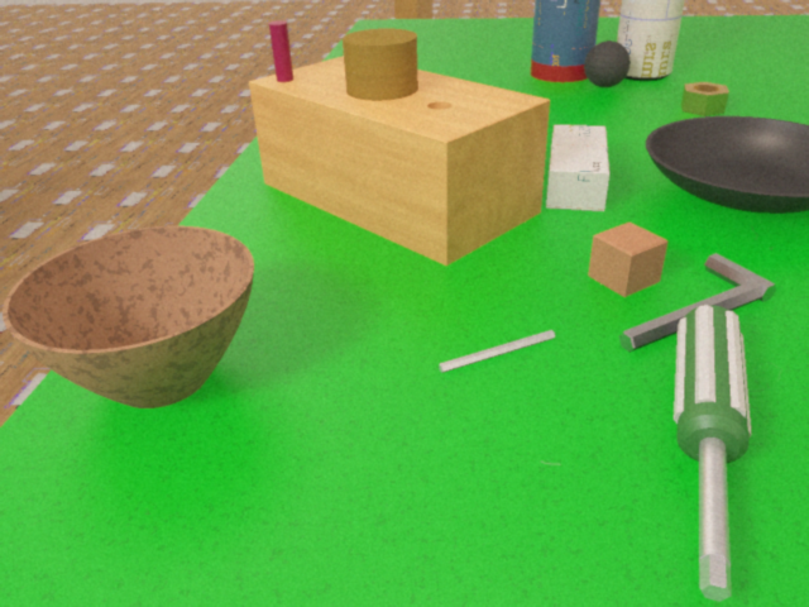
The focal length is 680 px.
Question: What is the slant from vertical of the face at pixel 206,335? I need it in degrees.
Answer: about 18 deg

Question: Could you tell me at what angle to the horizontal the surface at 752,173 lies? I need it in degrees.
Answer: about 0 deg

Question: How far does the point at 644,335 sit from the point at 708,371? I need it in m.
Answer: about 0.049 meters

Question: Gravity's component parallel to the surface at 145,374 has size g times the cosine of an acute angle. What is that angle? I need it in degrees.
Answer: about 26 deg

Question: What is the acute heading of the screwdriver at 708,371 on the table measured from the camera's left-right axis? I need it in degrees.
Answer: about 70 deg

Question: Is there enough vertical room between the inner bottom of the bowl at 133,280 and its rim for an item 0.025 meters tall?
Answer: yes

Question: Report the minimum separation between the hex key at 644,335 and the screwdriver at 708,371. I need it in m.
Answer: about 0.006 meters

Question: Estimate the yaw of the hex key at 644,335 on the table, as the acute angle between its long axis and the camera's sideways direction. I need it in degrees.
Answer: about 28 deg

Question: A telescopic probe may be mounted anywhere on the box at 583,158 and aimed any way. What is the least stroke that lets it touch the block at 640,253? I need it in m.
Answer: about 0.061 meters

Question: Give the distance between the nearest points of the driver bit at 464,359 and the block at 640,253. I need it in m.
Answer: about 0.050 meters

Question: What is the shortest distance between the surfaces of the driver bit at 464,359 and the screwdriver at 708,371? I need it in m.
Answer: about 0.051 meters

